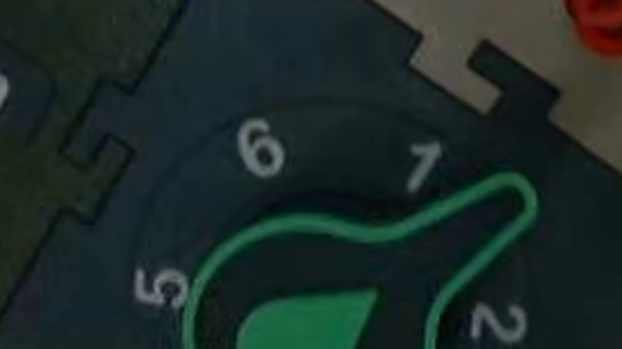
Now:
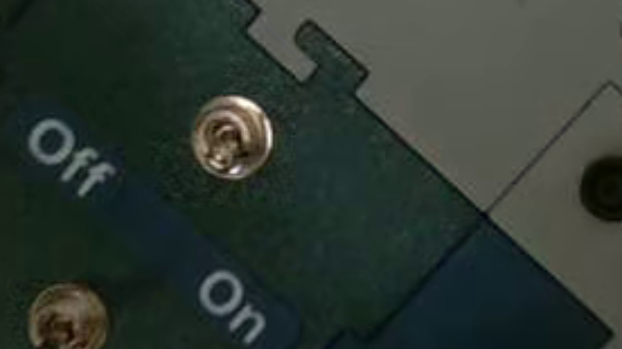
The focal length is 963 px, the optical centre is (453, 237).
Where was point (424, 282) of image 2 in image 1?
[183, 5]
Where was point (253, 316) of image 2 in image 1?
out of view
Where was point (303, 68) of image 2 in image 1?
out of view
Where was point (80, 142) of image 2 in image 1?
out of view
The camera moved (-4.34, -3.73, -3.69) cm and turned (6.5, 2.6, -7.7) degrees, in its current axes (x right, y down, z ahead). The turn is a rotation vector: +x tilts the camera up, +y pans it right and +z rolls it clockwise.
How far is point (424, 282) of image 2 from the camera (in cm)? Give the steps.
Same point in image 1: (183, 5)
Lens distortion: small
Without the rotation = (183, 5) rotated by (-6.5, -2.6, 7.7) degrees = (168, 79)
Shift in x = 168 - 424 = -256 px
Pixels from centre = 168 - 453 = -285 px
Depth = (focal length · move right - pixels from centre · move ahead) / shift = (963 · (-4.34) - (-285) · (-3.69)) / (-256) = (-4179.42 - 1051.65) / (-256) = -5231.07 / (-256) = 20.4 cm
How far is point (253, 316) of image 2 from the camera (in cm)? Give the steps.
Same point in image 1: out of view, so can't triangulate
Depth ≈ 20.5 cm
